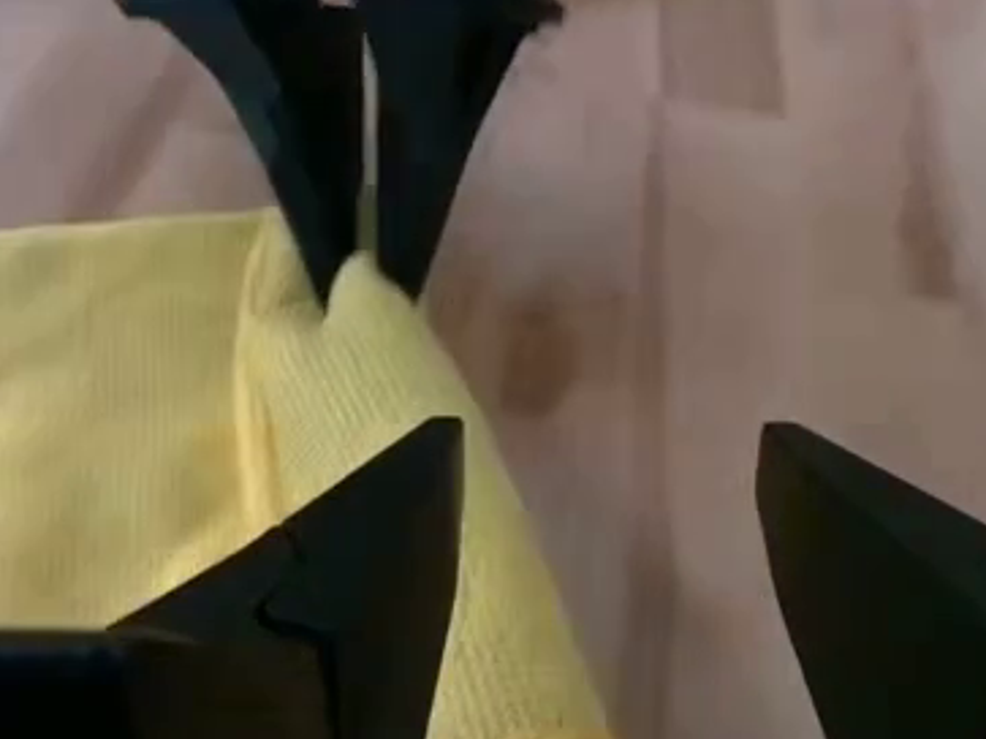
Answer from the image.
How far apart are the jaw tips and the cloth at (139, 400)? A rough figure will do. 5 inches
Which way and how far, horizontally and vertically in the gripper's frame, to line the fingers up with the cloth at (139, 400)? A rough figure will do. left by 4 inches, down by 1 inch
